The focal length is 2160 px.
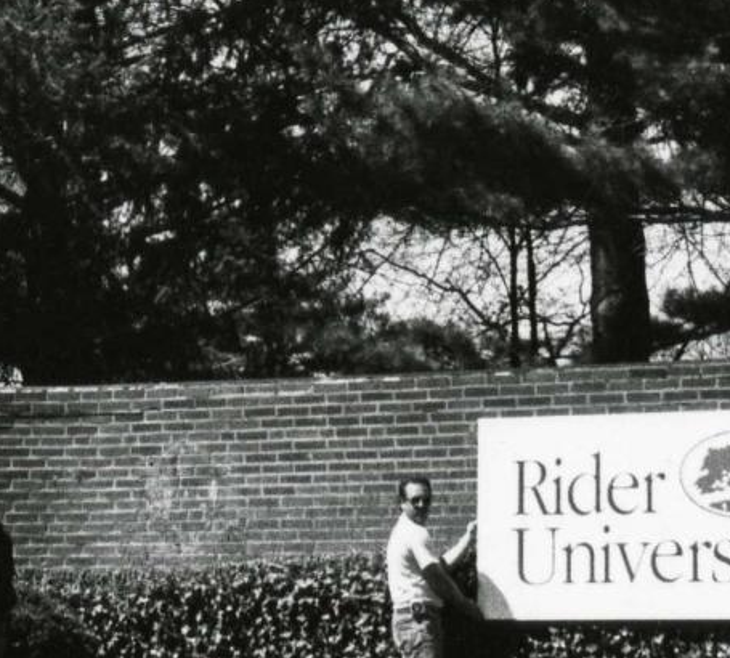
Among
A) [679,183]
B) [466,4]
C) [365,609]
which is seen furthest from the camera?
[466,4]

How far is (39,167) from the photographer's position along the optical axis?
20.4 m

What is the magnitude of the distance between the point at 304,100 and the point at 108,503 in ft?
19.9

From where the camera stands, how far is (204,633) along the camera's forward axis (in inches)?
522

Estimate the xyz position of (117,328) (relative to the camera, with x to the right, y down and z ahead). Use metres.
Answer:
(-2.44, -0.01, 21.30)

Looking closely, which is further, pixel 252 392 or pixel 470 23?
pixel 470 23

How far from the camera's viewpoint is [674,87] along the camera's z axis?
1718 centimetres

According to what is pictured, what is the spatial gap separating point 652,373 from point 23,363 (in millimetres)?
9917

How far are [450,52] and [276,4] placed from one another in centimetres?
182

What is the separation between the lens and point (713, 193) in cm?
1748

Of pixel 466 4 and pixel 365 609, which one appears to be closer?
pixel 365 609

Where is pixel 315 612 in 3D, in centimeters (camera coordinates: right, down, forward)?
(-30, 172, 1302)

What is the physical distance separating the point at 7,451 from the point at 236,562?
204cm

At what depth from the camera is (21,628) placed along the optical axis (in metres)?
11.5

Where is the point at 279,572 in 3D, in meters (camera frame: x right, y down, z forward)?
(-0.52, 1.49, 13.18)

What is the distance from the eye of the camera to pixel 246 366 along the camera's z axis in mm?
21696

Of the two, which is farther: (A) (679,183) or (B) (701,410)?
(A) (679,183)

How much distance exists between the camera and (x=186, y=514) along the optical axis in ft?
47.4

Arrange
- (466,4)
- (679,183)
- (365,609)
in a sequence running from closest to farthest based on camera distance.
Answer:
(365,609)
(679,183)
(466,4)

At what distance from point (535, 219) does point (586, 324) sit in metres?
4.40

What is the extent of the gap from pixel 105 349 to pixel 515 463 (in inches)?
338

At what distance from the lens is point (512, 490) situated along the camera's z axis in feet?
44.0

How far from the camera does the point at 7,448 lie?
48.9 feet
